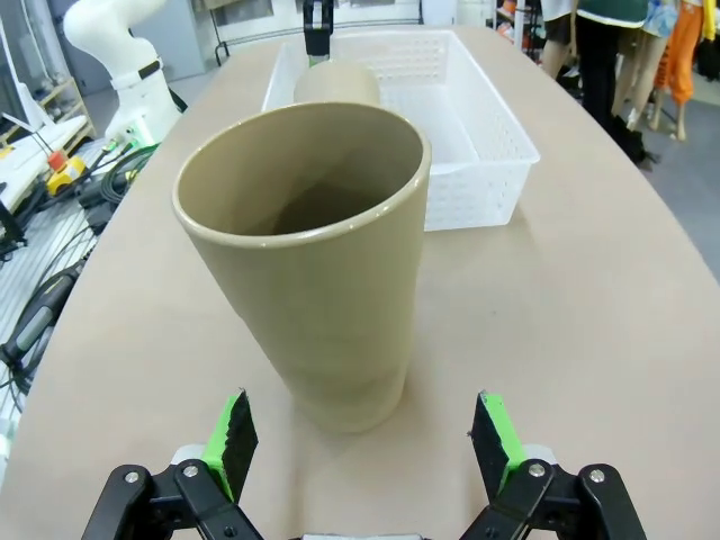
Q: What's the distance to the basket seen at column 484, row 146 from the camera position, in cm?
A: 37.4 cm
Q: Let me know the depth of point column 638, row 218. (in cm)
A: 32.1 cm
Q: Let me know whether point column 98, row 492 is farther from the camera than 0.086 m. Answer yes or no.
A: yes
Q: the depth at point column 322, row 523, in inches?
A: 7.5 in
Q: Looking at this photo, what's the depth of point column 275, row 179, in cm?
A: 16.8 cm
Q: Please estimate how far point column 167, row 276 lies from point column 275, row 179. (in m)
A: 0.208 m
